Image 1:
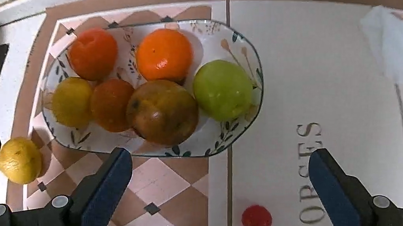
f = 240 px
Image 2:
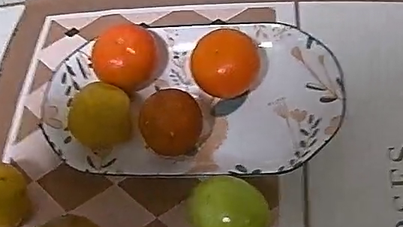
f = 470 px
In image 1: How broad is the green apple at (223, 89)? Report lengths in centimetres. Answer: Approximately 5.3 centimetres
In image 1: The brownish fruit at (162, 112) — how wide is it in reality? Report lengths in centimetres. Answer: Approximately 6.5 centimetres
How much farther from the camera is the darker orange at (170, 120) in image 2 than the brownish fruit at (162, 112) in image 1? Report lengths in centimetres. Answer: 16.7 centimetres
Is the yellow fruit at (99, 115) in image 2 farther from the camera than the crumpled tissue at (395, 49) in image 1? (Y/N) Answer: Y
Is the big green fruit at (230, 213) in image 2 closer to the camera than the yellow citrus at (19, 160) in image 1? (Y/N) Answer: N
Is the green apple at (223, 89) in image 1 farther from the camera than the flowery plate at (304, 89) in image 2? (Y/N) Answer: N
